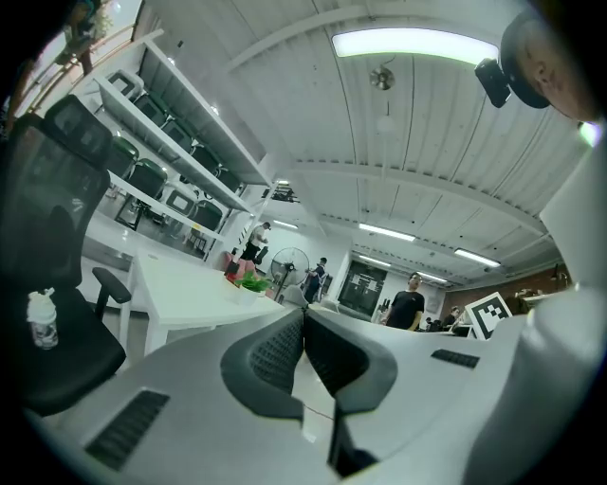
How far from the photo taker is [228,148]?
1.314 m

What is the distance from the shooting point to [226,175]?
51.84 inches

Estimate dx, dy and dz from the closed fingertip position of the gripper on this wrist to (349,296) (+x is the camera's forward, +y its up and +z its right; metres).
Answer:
(5.433, -2.250, 1.883)

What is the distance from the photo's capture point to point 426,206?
2.228 metres

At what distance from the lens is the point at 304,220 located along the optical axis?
550.6cm

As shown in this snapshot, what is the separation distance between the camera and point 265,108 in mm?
1760

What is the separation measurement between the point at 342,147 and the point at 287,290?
251.8 centimetres

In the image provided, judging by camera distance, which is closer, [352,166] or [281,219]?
[352,166]

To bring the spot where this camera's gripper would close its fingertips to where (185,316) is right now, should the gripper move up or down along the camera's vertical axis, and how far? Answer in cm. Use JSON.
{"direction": "down", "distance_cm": 19.2}

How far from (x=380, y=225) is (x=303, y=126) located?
307.4 centimetres

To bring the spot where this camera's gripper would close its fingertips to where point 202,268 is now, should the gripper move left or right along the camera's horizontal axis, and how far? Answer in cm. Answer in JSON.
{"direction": "left", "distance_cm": 76.8}

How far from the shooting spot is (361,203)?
10.240ft

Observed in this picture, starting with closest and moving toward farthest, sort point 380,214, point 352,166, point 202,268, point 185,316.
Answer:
1. point 185,316
2. point 202,268
3. point 352,166
4. point 380,214

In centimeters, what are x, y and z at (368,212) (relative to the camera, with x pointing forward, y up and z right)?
(335.2, 68.7, 161.0)

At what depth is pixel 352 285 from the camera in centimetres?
563.0

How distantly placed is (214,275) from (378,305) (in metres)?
6.096

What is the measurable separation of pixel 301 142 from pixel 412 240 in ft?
9.943

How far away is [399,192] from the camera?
90.46 inches

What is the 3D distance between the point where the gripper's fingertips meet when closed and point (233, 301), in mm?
731

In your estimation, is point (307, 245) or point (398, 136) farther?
point (307, 245)

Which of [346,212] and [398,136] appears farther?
[346,212]

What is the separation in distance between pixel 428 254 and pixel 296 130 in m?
5.092

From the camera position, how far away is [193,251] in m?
3.616

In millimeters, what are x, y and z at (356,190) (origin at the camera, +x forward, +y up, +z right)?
(2839, 1045, 1108)

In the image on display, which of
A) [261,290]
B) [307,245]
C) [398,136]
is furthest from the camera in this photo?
[307,245]

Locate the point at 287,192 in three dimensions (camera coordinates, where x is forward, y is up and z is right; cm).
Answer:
(586.4, 201.0, -66.0)

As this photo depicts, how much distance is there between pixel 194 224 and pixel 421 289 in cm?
749.5
